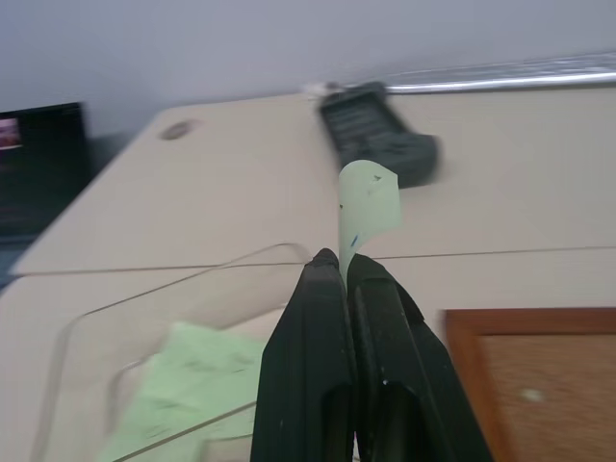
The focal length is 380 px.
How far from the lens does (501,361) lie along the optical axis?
204mm

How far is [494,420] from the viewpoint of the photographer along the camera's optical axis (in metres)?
0.183

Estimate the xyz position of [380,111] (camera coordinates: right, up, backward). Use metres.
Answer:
(0.084, 0.140, -0.434)

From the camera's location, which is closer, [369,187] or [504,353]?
[369,187]

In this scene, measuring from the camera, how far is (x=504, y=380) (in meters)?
0.196

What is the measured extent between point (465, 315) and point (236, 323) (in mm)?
151

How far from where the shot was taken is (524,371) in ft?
0.648

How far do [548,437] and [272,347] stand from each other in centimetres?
17.4

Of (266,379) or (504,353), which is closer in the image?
(266,379)

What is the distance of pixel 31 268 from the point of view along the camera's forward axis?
38.5 centimetres

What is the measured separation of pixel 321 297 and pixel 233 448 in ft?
0.558

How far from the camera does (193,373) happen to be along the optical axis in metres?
0.233

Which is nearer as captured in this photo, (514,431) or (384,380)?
(384,380)

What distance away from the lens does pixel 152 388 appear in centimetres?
23.0

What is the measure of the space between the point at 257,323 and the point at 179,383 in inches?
2.38

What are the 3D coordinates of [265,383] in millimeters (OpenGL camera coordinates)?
(-7, -24, -61)

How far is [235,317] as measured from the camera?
270 millimetres

